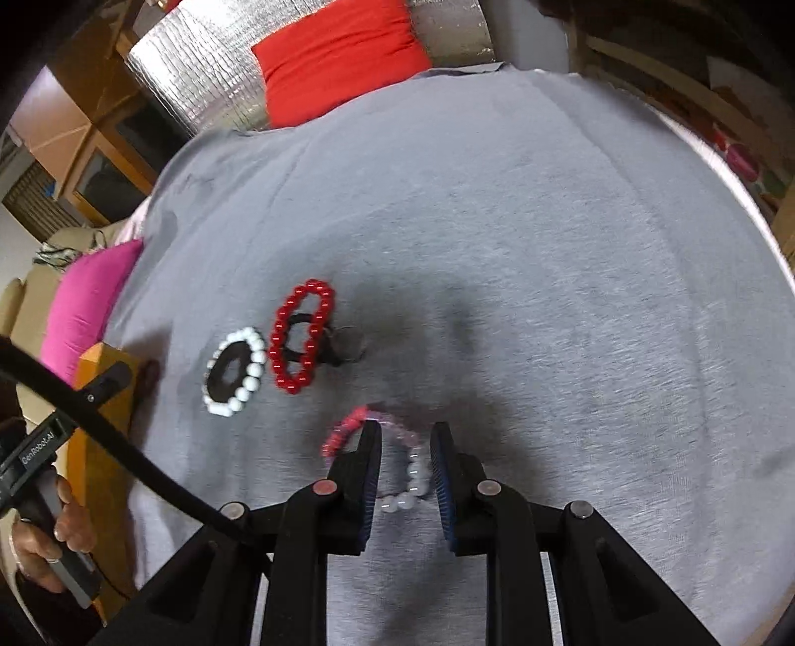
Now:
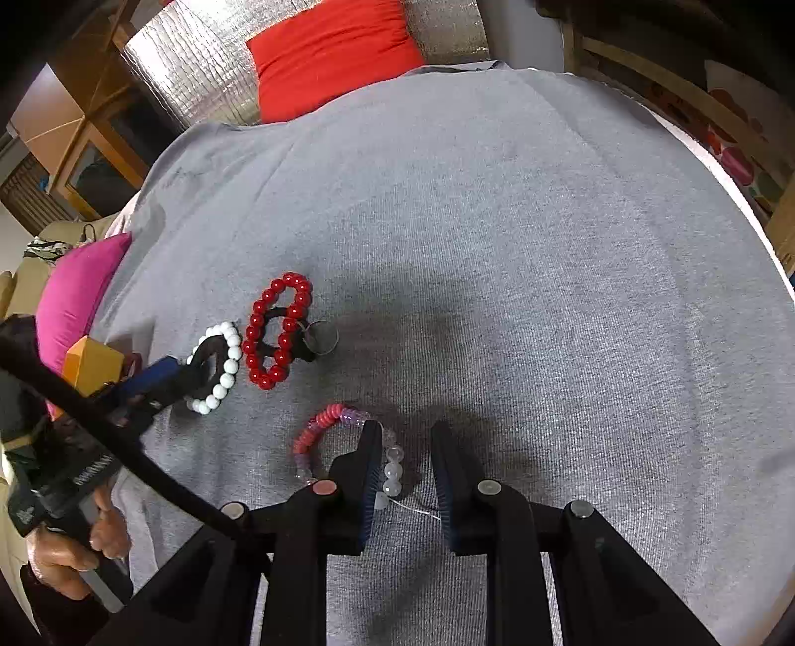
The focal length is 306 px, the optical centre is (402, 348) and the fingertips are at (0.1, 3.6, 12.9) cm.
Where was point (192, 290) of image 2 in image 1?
[209, 296]
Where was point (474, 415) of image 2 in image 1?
[496, 415]
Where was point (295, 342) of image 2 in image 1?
[321, 347]
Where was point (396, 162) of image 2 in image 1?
[412, 168]
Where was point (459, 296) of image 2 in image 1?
[480, 301]
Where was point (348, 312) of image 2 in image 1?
[373, 318]
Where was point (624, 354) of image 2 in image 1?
[638, 354]
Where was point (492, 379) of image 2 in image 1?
[515, 381]
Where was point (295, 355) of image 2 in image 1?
[321, 360]
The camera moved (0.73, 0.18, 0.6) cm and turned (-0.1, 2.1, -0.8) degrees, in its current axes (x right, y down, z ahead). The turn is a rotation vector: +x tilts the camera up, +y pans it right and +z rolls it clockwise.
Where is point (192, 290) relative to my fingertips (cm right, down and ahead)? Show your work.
Same point in image 1: (209, 296)
Lens distortion: too large to triangulate
Depth ≈ 25.0 cm
Right of the camera ≈ -21.1 cm
Down from the camera ≈ -5.8 cm
From the fingertips = (right, down, depth) - fingertips = (-21.1, -5.8, 25.0) - (0.1, 3.6, 12.9) = (-21.2, -9.4, 12.1) cm
Between the fingers? no
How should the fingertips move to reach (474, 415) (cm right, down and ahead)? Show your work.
Same point in image 1: (496, 415)
Lens distortion: too large to triangulate
Depth ≈ 12.9 cm
Right of the camera ≈ 3.2 cm
Down from the camera ≈ 2.9 cm
From the fingertips = (right, down, depth) - fingertips = (3.2, 2.9, 12.9) - (0.1, 3.6, 12.9) = (3.1, -0.7, 0.0) cm
Between the fingers? maybe
